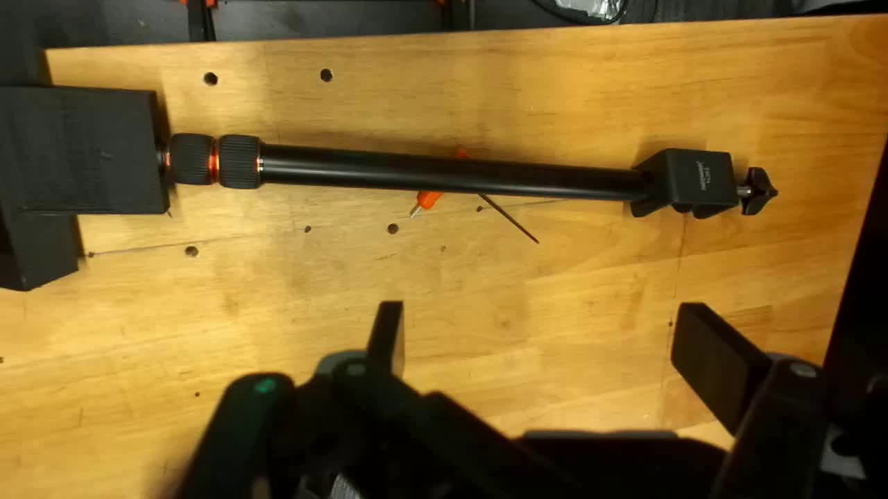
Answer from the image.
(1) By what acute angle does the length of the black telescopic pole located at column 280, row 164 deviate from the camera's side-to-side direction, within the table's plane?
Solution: approximately 7 deg
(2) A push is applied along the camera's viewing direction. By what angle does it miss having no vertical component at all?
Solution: approximately 65 deg
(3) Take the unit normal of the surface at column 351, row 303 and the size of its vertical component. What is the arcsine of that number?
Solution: approximately 90 deg
